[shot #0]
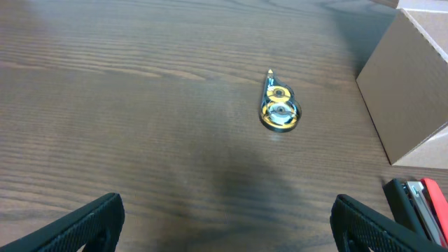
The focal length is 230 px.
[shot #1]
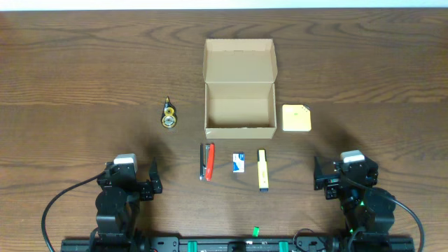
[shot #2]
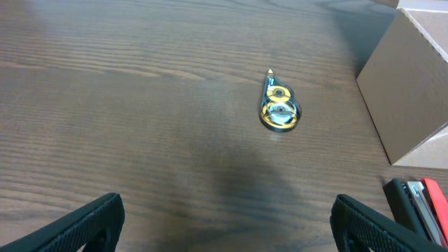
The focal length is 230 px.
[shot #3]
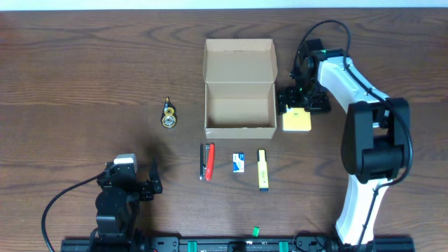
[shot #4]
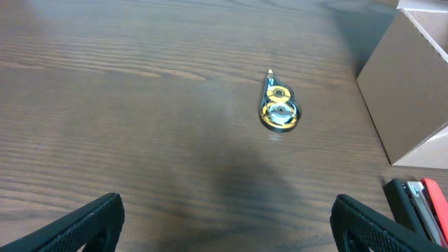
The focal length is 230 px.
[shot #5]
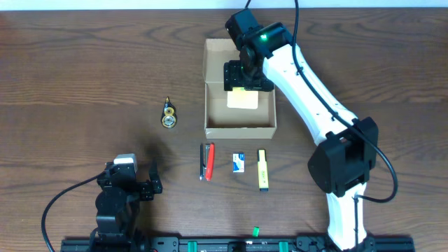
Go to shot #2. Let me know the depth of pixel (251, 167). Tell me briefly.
The depth is 228 mm.
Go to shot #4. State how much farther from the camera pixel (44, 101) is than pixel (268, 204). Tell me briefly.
Looks like 66 mm.
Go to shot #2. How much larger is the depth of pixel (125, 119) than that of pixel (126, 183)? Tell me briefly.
Looks like 45 mm.
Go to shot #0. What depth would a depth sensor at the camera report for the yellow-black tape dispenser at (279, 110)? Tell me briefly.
It's 258 mm away.
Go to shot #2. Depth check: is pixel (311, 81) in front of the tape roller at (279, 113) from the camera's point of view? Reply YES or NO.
NO
